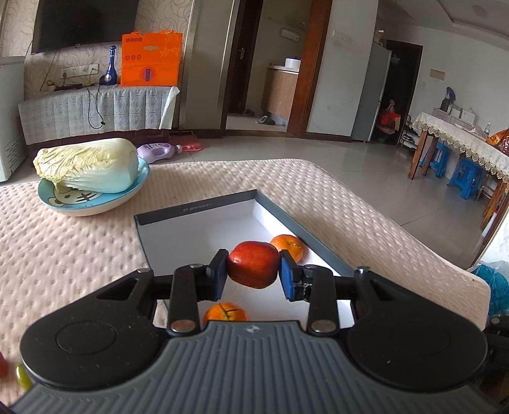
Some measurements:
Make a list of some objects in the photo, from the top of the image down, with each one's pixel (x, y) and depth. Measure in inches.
orange cardboard box: [152, 59]; 49.5 in
gray refrigerator: [377, 69]; 103.9 in
blue bottle: [110, 77]; 54.3 in
purple plastic bottle: [150, 153]; 58.4 in
blue plastic stool: [438, 163]; 103.7 in
blue plate: [72, 202]; 11.6 in
orange fruit: [296, 248]; 10.2 in
orange fruit: [229, 311]; 6.8 in

